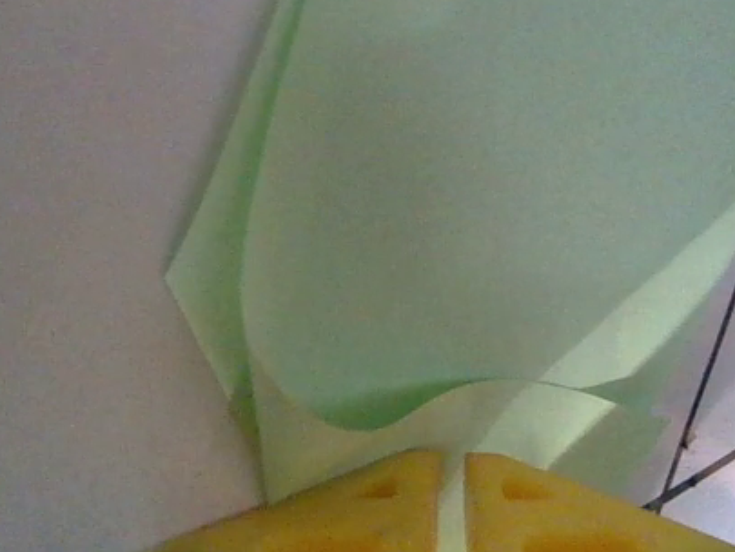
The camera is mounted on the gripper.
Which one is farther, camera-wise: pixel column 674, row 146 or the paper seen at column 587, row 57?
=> Pixel column 674, row 146.
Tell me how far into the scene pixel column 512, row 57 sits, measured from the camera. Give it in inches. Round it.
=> Approx. 3 in.
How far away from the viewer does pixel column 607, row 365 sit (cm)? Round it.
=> Approx. 12 cm.
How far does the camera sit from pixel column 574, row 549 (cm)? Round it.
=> Approx. 7 cm.
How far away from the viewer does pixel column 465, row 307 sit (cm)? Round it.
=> Approx. 9 cm.
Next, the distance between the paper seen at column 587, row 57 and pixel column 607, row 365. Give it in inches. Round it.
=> Approx. 2 in.
